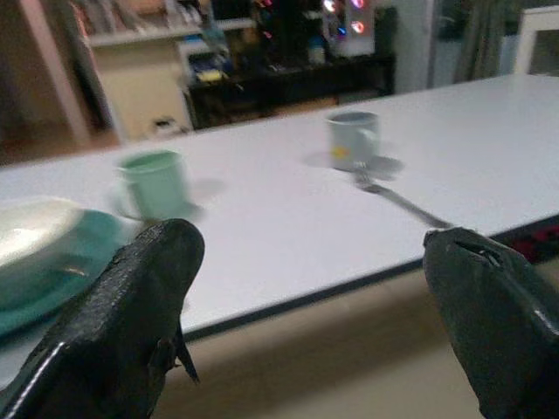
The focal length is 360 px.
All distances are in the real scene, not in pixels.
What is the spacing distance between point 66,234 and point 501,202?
47.0cm

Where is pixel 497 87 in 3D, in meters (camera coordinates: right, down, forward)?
(0.585, -0.333, 0.965)

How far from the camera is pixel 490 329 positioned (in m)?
0.071

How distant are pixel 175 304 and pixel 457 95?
1.041 meters

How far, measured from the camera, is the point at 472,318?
0.076 meters

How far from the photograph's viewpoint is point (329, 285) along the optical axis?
325 millimetres

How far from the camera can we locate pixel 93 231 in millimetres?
411

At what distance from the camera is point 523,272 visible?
69 mm

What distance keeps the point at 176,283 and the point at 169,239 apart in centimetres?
1.0

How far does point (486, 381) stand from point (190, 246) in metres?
0.074

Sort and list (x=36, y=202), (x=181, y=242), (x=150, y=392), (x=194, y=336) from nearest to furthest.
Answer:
(x=150, y=392)
(x=181, y=242)
(x=194, y=336)
(x=36, y=202)

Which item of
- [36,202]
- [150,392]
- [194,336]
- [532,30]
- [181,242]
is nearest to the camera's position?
[150,392]

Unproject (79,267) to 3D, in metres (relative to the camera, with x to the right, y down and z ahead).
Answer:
(-0.193, 0.055, 0.338)

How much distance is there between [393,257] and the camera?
35.1cm

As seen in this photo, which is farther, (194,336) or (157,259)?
(194,336)

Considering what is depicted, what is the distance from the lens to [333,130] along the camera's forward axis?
55.1cm

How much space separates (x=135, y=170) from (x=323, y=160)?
304mm

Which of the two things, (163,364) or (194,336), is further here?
(194,336)

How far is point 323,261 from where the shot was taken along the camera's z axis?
35.9cm

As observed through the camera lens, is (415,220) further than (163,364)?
Yes

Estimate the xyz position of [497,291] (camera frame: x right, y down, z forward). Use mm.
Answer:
(42, 16, 69)

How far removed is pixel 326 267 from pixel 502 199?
246 millimetres

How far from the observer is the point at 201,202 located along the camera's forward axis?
0.510 m
